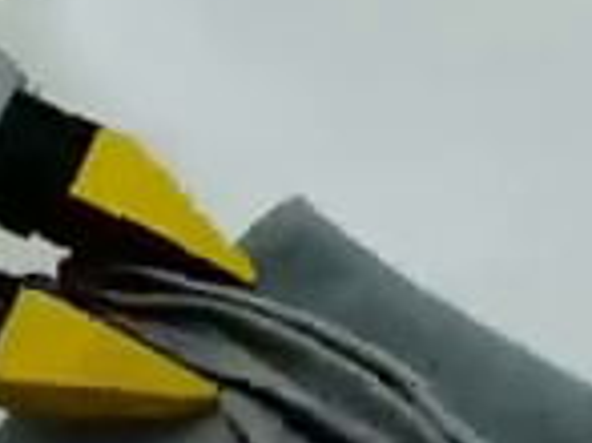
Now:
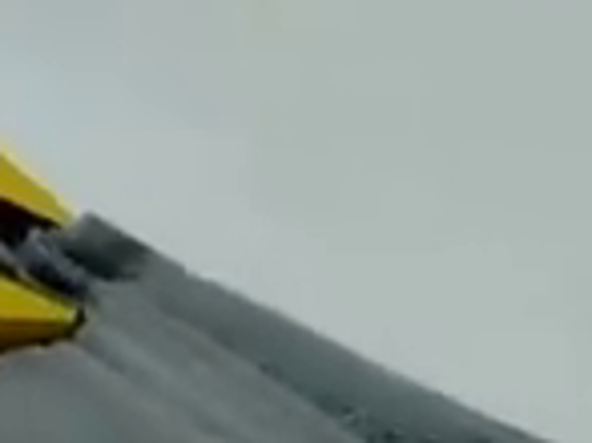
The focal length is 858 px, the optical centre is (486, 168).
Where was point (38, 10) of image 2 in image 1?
out of view
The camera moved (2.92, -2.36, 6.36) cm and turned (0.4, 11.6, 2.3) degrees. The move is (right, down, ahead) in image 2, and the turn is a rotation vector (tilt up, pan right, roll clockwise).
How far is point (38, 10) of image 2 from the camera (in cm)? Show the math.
Match in image 1: out of view, so can't triangulate
Depth ≈ 33.5 cm
